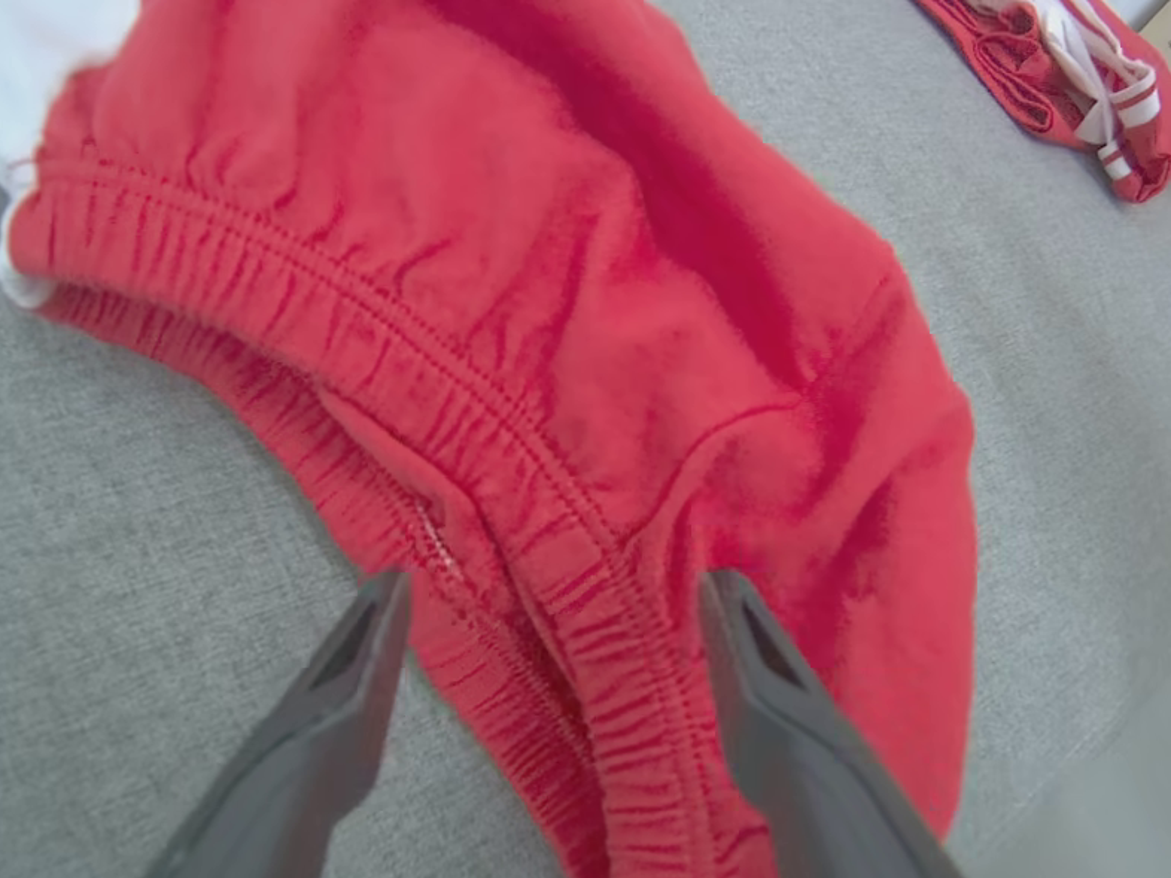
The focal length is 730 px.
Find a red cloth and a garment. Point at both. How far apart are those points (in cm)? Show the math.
Red cloth: pixel (1167, 146), depth: about 33.1 cm
Garment: pixel (425, 213), depth: about 12.8 cm
Offset across the image: about 34.2 cm
Depth offset = 33.1 - 12.8 = 20.3 cm
Total distance = sqrt(offset across the image^2 + depth offset^2) = sqrt(34.2^2 + 20.3^2) = 39.8 cm
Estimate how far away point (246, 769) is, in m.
0.071
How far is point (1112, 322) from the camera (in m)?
0.278
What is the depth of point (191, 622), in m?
0.126
